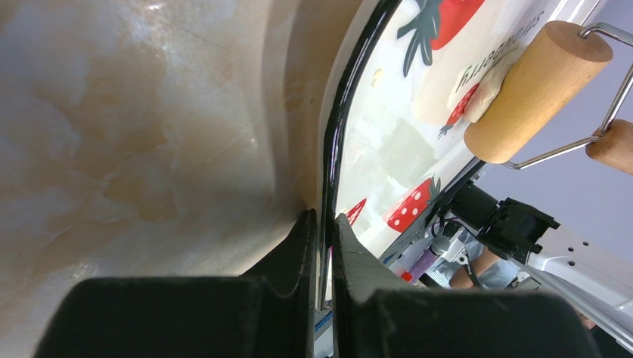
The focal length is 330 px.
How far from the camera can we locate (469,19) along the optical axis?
13.9 cm

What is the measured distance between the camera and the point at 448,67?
157 mm

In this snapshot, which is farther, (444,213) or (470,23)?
(444,213)

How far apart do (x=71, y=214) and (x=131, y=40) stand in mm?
36

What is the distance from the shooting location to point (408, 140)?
184 millimetres

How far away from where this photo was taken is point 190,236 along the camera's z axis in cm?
9.5

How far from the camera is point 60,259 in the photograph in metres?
0.067

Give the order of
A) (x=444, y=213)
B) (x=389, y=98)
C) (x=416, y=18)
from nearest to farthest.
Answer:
(x=416, y=18) → (x=389, y=98) → (x=444, y=213)

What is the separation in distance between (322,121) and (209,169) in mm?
42

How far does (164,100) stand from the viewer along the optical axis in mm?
62

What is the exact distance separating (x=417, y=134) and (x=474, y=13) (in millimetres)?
69

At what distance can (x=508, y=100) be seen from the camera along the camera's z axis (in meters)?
0.217

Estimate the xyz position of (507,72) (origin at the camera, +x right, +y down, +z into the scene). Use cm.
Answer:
(13.1, -7.3, 22.0)

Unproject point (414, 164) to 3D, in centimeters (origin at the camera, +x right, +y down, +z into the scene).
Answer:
(6.8, -1.0, 22.8)

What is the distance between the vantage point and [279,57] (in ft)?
0.249

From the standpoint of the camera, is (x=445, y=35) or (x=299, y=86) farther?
(x=445, y=35)

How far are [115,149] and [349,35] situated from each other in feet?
0.211

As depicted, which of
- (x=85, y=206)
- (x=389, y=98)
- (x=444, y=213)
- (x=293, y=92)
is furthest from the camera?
(x=444, y=213)

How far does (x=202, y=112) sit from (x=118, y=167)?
0.020m

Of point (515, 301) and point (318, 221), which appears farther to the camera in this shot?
point (318, 221)

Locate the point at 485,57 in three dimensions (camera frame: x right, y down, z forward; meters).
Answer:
(0.100, -0.072, 0.190)

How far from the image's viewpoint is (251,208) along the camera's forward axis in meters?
0.110

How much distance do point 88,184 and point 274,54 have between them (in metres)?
0.046
